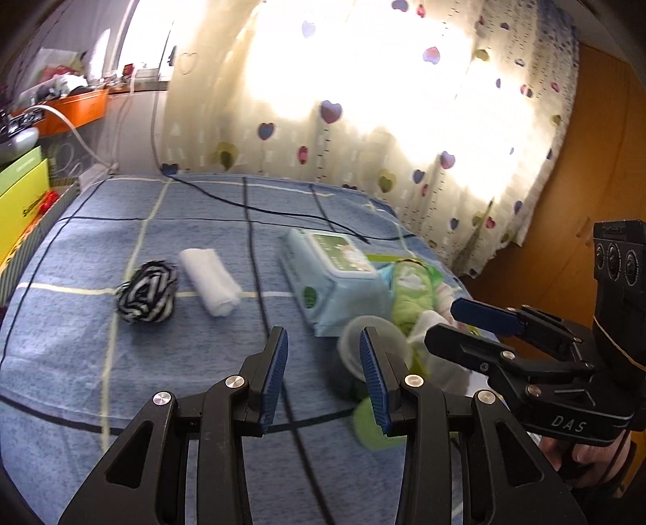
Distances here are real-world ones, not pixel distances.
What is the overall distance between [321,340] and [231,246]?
185mm

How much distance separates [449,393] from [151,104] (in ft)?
2.374

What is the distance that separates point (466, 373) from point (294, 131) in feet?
1.934

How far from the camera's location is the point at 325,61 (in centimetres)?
44.9

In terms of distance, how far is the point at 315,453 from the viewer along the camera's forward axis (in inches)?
6.64

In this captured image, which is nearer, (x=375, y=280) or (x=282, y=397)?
(x=282, y=397)

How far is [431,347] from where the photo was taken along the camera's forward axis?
0.404ft

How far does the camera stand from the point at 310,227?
18.08 inches

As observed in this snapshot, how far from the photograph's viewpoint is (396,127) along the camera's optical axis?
59.6cm

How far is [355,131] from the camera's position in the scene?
562 mm

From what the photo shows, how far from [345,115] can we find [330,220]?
301mm

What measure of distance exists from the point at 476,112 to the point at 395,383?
0.900m

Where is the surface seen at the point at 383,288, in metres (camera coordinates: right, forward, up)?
(0.072, 0.279, -0.020)

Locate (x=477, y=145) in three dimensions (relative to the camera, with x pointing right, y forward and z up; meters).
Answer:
(0.544, 0.656, 0.437)

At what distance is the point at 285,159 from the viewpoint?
56.5 cm

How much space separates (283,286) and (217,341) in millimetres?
116

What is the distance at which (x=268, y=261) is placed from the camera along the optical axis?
340 millimetres

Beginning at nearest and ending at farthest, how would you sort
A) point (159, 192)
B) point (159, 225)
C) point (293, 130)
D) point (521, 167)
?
1. point (159, 225)
2. point (159, 192)
3. point (293, 130)
4. point (521, 167)

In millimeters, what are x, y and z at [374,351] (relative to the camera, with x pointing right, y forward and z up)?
(22, 97, -33)

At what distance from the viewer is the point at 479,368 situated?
0.321 ft

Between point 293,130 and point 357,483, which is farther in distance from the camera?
point 293,130

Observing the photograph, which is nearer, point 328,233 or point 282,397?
point 282,397

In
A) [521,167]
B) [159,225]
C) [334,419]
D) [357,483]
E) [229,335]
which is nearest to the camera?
[357,483]
